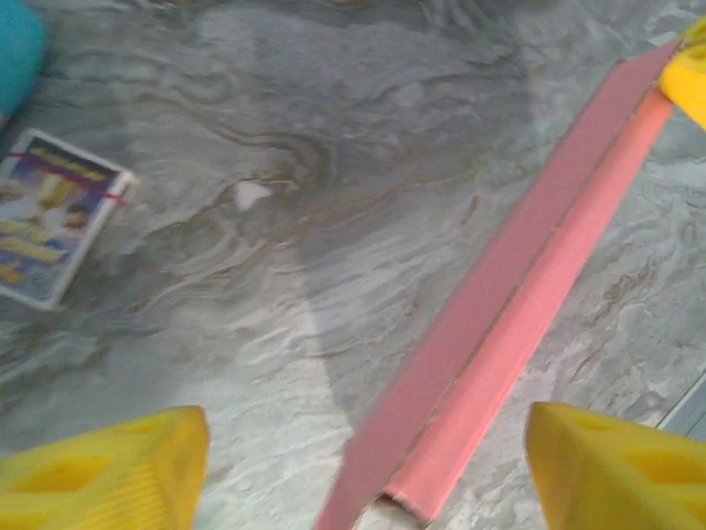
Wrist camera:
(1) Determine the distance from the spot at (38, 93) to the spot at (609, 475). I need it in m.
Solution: 0.339 metres
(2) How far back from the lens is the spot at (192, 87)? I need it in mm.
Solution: 281 millimetres
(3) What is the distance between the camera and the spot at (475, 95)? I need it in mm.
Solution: 316 millimetres
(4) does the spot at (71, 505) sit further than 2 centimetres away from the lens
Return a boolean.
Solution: true
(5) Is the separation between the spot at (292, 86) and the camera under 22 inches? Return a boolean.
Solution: true
